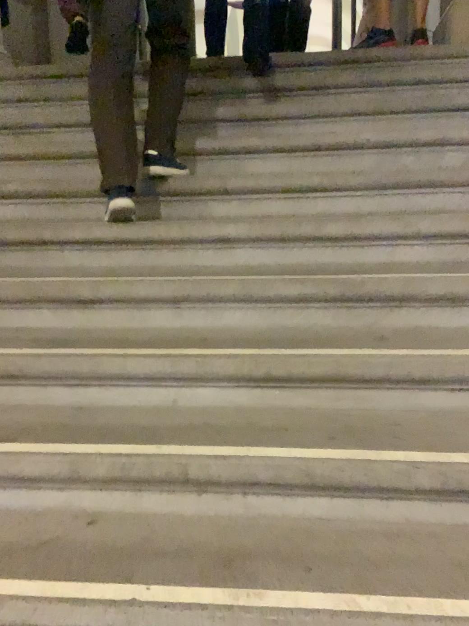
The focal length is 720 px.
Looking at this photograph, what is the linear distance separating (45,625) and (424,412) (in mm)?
984

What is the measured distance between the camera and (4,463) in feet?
5.47

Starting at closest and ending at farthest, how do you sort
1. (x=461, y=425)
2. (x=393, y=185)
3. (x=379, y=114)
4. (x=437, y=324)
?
(x=461, y=425), (x=437, y=324), (x=393, y=185), (x=379, y=114)

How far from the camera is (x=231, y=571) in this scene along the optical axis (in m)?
1.38

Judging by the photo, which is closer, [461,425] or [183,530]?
[183,530]

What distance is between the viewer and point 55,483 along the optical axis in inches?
64.7

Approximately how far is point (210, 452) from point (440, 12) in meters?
3.19

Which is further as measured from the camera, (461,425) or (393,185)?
(393,185)

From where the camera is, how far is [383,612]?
123 cm

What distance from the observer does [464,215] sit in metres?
2.43

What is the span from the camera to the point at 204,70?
3.61 meters

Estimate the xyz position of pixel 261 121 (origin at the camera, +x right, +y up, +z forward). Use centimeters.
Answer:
(12, 82, 311)

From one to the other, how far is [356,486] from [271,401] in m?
0.37

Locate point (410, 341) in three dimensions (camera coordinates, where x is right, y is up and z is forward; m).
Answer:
(0.47, -0.08, 1.93)

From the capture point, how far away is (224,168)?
286 cm

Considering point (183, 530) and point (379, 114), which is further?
point (379, 114)

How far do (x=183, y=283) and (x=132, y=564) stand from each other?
40.7 inches

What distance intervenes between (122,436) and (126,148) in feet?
4.19

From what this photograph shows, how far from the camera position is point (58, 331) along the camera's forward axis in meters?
2.09

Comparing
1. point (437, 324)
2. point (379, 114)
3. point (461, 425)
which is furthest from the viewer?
point (379, 114)

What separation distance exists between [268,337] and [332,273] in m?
0.38

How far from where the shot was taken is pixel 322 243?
2392 mm

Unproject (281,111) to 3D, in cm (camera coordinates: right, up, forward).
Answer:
(21, 88, 317)
